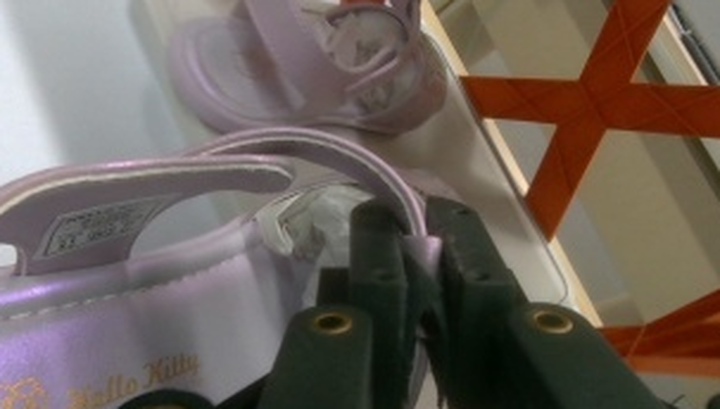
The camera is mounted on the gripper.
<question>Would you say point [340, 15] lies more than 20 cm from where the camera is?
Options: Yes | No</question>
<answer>Yes</answer>
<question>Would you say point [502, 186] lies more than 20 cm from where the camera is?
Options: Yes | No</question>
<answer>Yes</answer>
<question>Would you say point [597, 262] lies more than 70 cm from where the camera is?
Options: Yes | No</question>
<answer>Yes</answer>
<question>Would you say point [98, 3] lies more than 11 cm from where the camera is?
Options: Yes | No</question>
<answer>Yes</answer>
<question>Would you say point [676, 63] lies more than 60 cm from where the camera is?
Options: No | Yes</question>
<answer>Yes</answer>
